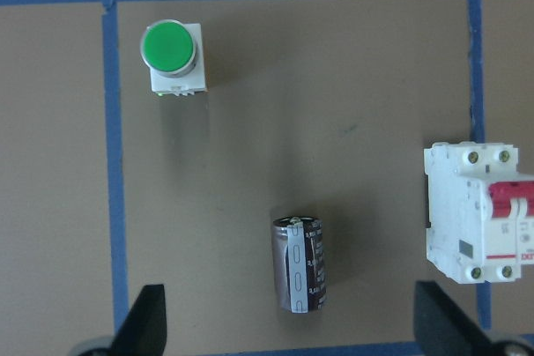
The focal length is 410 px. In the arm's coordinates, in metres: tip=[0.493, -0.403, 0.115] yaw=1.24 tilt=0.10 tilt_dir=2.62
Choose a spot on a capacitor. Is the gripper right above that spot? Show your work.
Capacitor: at (300, 276)
Going straight down, the gripper lands at: (271, 235)
Error right in the image ≈ 0.016 m
Error up in the image ≈ -0.023 m
Image right, in the arm's axes = (cos(yaw), sin(yaw)) = (cos(1.24), sin(1.24)) = (0.325, 0.946)
Image up, in the arm's axes = (-sin(yaw), cos(yaw)) = (-0.946, 0.325)
Move = error right × image right + error up × image up = 0.016 × (0.325, 0.946) + (-0.023) × (-0.946, 0.325) = (0.027, 0.008) m
Target = tip + move = (0.493, -0.403) + (0.027, 0.008) = (0.520, -0.395) m
Distance to move = √(0.027² + 0.008²) = 0.028 m
Lined up (within 0.02 m)? 0.028 ≥ 0.02, so no
